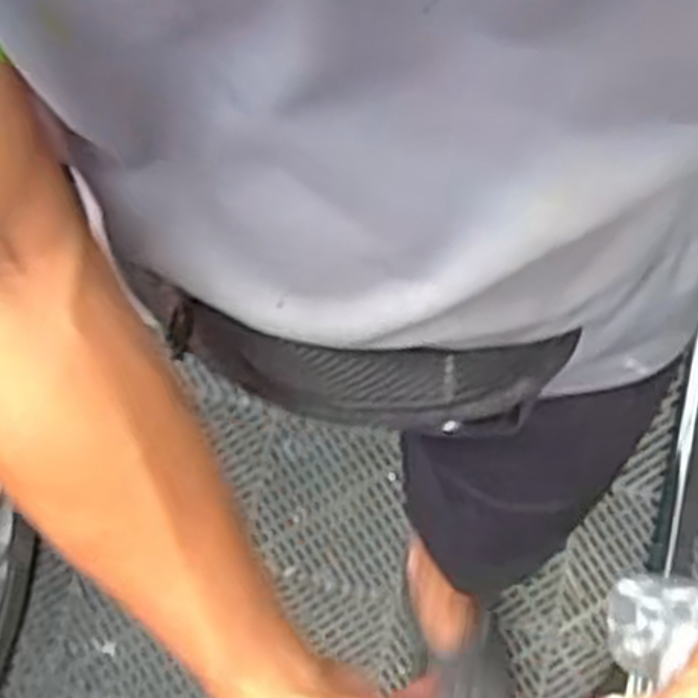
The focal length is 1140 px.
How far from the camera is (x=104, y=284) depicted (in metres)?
0.41

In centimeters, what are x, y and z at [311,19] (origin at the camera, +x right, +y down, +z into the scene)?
(-1.0, -8.7, 30.3)

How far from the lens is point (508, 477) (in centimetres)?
75.0

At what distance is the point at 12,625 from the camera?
53.39 inches

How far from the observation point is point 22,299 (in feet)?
1.28

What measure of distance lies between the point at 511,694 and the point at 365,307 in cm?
102.2

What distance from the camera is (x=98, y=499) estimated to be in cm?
40.6

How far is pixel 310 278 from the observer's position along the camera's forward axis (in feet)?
1.48

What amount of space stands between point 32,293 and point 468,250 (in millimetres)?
154

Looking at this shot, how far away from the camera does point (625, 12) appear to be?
29.7 centimetres

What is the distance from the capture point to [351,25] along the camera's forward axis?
0.31 metres

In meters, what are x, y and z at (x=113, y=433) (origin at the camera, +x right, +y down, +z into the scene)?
(-0.084, 0.030, 0.405)

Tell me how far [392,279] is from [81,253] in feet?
0.37

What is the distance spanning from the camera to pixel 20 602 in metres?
1.36

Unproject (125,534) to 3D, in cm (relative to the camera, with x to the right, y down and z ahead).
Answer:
(-8.2, 6.8, 41.5)
